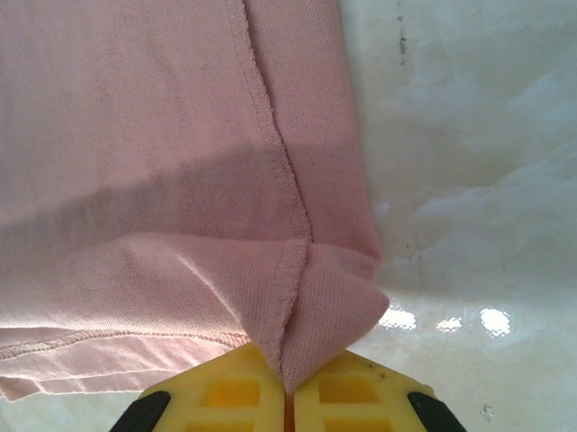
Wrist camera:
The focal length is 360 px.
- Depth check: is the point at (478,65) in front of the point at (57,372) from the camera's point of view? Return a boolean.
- True
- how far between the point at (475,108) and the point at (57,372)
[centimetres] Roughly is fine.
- 19 cm
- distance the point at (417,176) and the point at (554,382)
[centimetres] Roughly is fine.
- 7 cm
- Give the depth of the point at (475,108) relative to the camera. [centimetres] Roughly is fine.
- 9 cm
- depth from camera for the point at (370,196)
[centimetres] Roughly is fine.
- 11 cm
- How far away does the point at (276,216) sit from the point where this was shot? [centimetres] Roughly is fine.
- 11 cm
